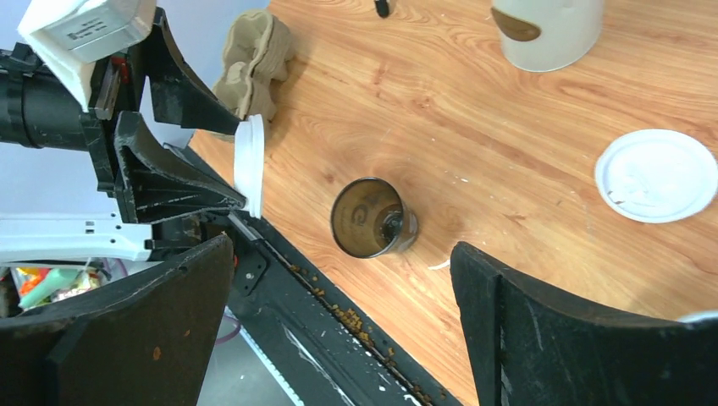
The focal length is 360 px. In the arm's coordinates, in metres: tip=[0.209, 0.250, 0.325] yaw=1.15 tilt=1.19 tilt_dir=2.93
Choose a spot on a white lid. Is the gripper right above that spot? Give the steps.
White lid: pixel (656, 167)
Spot straight below the gripper: (479, 278)
Error right in the image ≈ 0.176 m
Error up in the image ≈ 0.101 m
Image right, in the arm's axes = (cos(yaw), sin(yaw)) = (cos(1.15), sin(1.15)) = (0.408, 0.913)
Image up, in the arm's axes = (-sin(yaw), cos(yaw)) = (-0.913, 0.408)
Move = error right · image right + error up · image up = 0.176 · (0.408, 0.913) + 0.101 · (-0.913, 0.408) = (-0.020, 0.202) m
Goal = tip + move = (0.209, 0.250) + (-0.020, 0.202) = (0.189, 0.452) m
Distance to move = √((-0.020)² + 0.202²) = 0.203 m
Lined up (within 0.02 m)? 0.203 ≥ 0.02, so no
